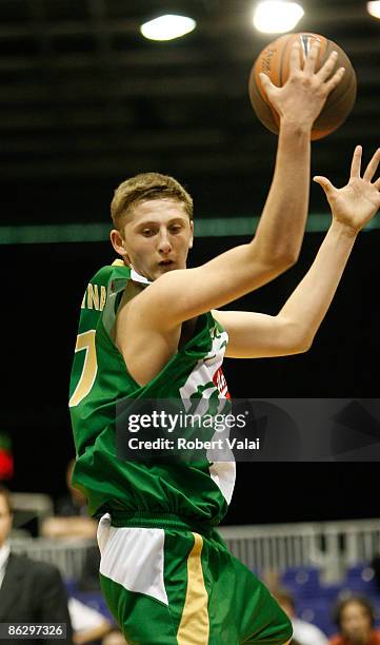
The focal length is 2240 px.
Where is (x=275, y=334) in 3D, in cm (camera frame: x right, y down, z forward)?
(27, 4, 714)

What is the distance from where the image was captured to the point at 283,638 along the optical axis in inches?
254

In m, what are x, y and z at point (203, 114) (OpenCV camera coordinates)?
(0.14, -2.17, 23.39)

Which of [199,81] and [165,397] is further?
[199,81]

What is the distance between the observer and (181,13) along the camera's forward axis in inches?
754

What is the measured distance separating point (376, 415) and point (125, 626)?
10.9 meters

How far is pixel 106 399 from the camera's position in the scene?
20.4 ft

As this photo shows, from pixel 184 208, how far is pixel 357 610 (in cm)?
782

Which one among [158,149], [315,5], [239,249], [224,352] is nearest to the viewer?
[239,249]

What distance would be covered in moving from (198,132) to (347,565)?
6428 mm

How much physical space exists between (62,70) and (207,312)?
15121mm

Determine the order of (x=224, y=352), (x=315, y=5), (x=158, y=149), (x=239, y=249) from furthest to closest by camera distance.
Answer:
(x=158, y=149) > (x=315, y=5) > (x=224, y=352) > (x=239, y=249)

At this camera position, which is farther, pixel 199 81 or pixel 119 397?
pixel 199 81

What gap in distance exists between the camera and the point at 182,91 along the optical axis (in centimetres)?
2241

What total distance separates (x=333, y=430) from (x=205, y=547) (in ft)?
27.3

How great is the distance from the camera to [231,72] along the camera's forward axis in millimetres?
21781

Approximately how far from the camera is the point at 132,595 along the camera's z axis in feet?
19.7

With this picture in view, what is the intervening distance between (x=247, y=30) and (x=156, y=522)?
1428 cm

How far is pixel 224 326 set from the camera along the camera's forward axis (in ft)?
23.3

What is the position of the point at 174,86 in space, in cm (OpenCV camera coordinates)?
(-16, -233, 2222)

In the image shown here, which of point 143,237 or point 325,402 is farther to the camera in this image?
point 325,402

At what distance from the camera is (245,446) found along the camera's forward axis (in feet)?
25.9

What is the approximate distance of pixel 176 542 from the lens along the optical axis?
6027 millimetres
